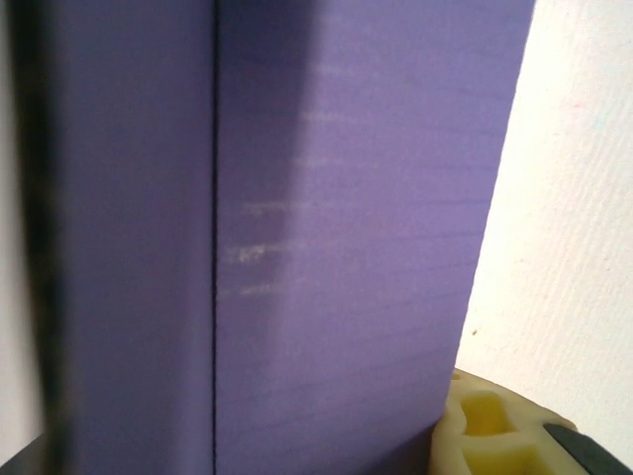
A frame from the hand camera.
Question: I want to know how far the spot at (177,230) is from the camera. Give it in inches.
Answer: 1.8

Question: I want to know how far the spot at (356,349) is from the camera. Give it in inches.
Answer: 2.3

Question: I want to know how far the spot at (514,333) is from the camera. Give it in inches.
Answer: 7.0

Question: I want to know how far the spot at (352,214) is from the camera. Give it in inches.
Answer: 2.1

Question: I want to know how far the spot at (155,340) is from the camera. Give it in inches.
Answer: 1.9

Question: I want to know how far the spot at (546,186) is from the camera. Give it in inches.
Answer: 6.3

